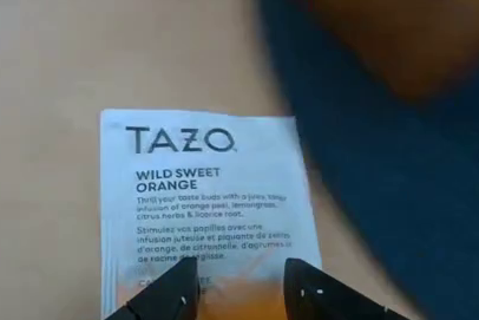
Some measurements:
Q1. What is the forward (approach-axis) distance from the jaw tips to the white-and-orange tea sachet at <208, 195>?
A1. 2.3 centimeters

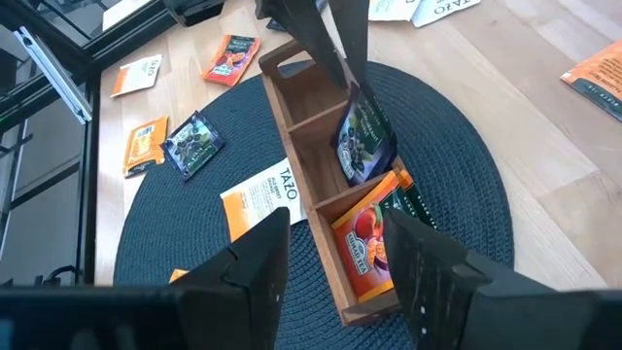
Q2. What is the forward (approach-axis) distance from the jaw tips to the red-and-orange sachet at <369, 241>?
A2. 9.9 centimeters

